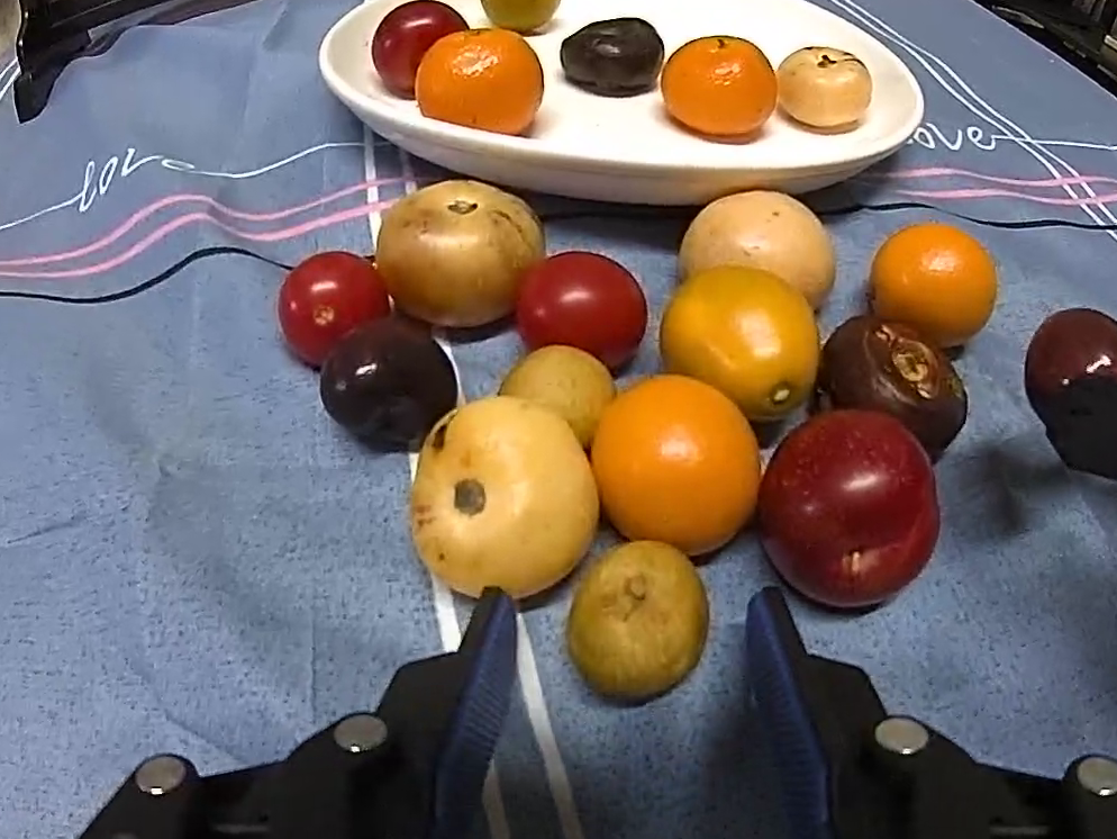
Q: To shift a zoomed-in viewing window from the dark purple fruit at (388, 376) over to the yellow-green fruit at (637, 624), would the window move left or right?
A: right
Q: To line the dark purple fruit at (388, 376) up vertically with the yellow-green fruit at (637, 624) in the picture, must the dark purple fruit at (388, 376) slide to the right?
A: yes
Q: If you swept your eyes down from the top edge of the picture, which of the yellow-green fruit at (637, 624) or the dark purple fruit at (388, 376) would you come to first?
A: the dark purple fruit
